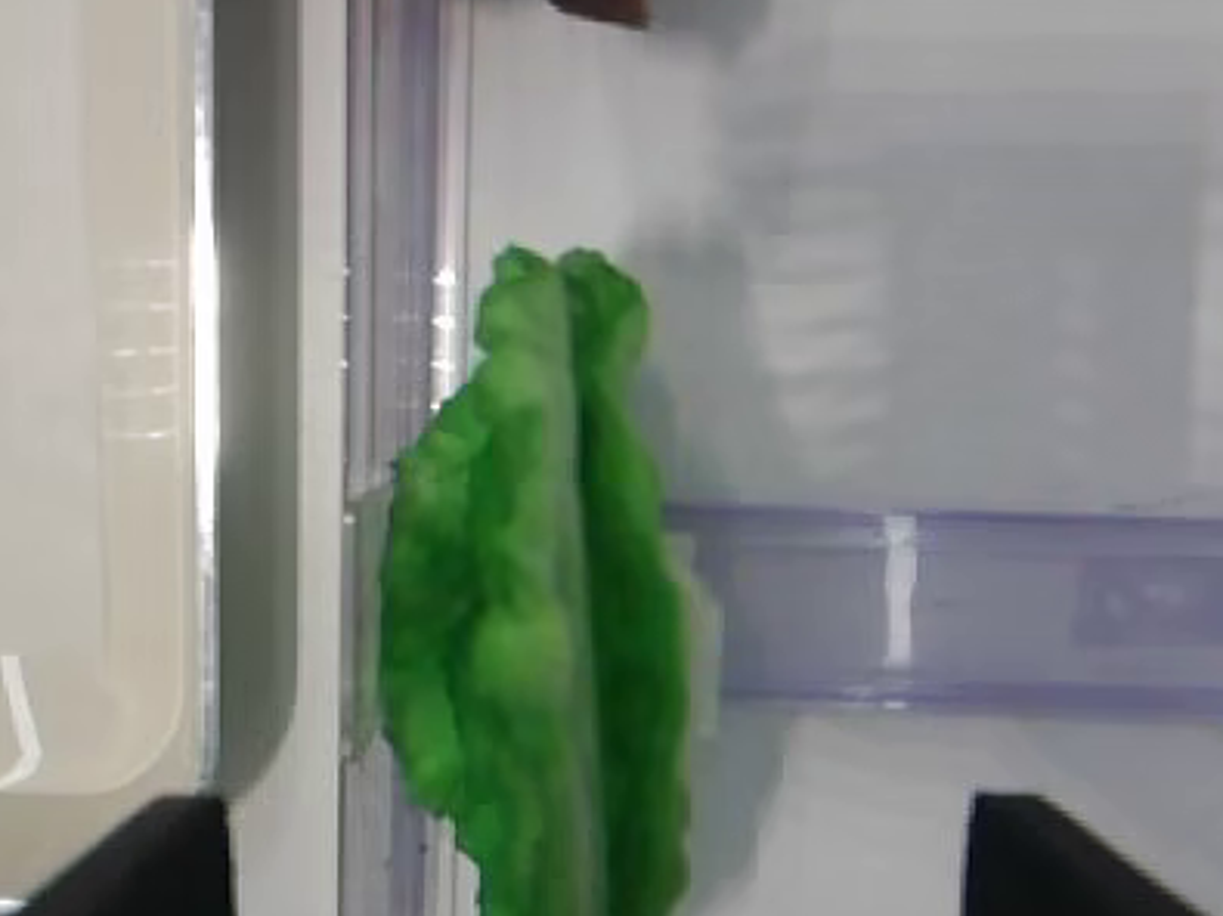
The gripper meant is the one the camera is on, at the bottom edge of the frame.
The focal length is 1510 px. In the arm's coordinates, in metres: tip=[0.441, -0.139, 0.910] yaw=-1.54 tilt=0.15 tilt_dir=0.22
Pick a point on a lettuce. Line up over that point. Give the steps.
Lettuce: at (546, 818)
Going straight down, the gripper lands at: (596, 869)
Gap right in the picture ≈ -0.004 m
Gap up in the picture ≈ 0.004 m
Picture right, in the arm's axes = (cos(yaw), sin(yaw)) = (cos(-1.54), sin(-1.54)) = (0.031, -1.000)
Picture up, in the arm's axes = (-sin(yaw), cos(yaw)) = (1.000, 0.031)
Move = gap right * picture right + gap up * picture up = -0.004 * (0.031, -1.000) + 0.004 * (1.000, 0.031) = (0.004, 0.004) m
New position = tip + move = (0.441, -0.139) + (0.004, 0.004) = (0.445, -0.135) m
Distance to move = sqrt(0.004^2 + 0.004^2) = 0.006 m
Already lined up (within 0.02 m)? 0.006 < 0.02, so yes
